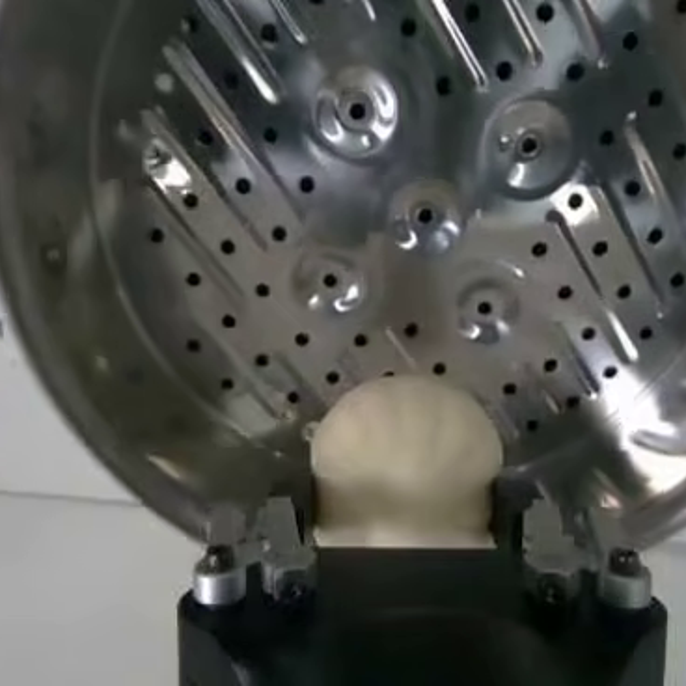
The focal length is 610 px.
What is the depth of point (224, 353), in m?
0.292
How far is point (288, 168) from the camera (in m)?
0.259
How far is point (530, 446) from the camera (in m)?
0.310
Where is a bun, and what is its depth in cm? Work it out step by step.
Position in the image: (403, 461)
Endpoints: (310, 461), (502, 461)
Size in pixels = 502 - 310 = 192 px
Real size ≈ 7.3 cm
Distance = focal length * real size / size in pixels = 610 * 7.3 / 192 = 23.2 cm
